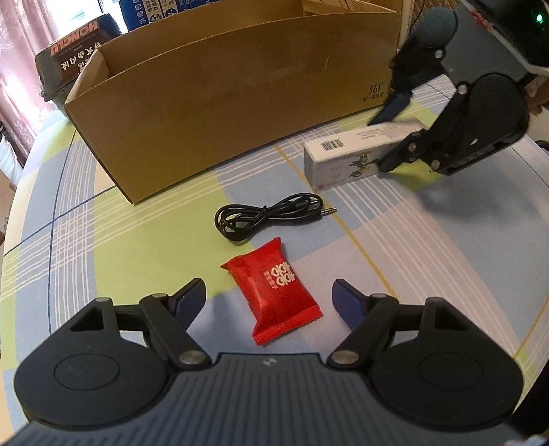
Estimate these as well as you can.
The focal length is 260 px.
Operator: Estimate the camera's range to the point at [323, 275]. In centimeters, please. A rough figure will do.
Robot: 18 centimeters from the camera.
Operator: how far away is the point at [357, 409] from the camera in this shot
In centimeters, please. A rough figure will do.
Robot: The camera is 4 centimeters from the point at [357, 409].
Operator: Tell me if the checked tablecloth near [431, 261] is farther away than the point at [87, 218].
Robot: No
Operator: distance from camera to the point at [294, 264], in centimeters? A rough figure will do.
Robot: Depth: 19 centimeters.
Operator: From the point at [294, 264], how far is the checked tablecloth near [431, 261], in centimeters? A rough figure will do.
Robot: Looks like 11 centimeters.
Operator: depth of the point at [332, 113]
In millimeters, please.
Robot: 271 millimeters, roughly.
